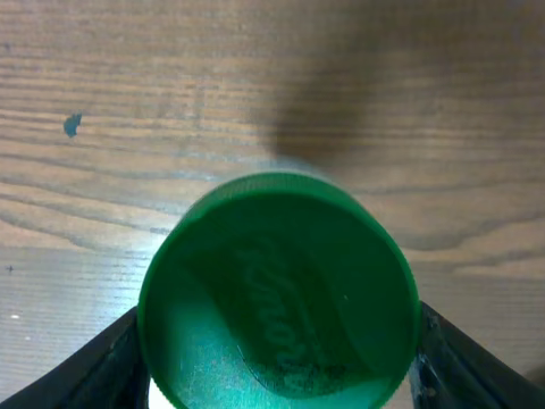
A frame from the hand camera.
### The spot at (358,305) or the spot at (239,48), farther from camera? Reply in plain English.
The spot at (239,48) is the more distant one.

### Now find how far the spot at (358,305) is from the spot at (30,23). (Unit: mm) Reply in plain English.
Close to 264 mm.

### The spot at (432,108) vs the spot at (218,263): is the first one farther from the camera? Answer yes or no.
yes

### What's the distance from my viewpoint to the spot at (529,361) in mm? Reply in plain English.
Looks like 239 mm.

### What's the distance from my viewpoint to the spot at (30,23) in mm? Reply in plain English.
230 mm or so.

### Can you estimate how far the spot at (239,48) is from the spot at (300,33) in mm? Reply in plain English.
Around 38 mm, point to point.

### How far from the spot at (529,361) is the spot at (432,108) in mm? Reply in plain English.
Close to 178 mm.

